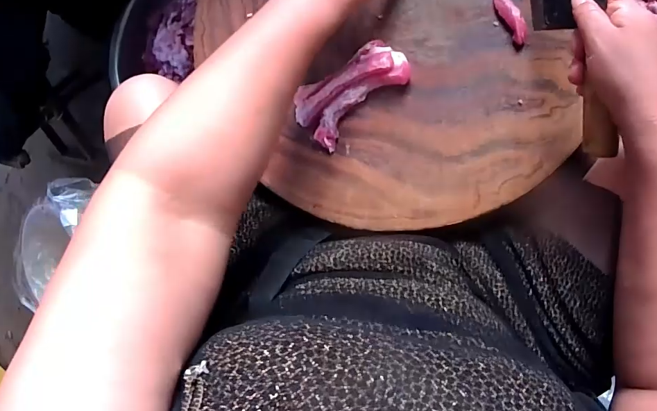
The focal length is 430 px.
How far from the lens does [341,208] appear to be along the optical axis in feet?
1.401

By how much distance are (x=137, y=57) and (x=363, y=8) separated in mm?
641

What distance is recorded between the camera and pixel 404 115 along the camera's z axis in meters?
0.404

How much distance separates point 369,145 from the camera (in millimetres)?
414

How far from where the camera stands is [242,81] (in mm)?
268

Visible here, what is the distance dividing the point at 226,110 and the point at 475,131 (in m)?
0.242

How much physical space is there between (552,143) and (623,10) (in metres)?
0.164

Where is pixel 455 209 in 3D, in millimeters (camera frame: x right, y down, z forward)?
(120, 4, 392)

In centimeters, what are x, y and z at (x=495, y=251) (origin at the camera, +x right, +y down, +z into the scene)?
(15.8, 4.3, 38.1)

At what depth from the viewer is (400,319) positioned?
291mm

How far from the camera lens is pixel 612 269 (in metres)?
0.283

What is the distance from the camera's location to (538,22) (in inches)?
12.61

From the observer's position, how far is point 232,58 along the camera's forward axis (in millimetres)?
277

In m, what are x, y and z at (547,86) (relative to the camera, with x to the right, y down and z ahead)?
(0.210, -0.116, 0.361)

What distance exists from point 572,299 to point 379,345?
7.66 inches

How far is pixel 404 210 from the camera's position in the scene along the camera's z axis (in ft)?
1.334
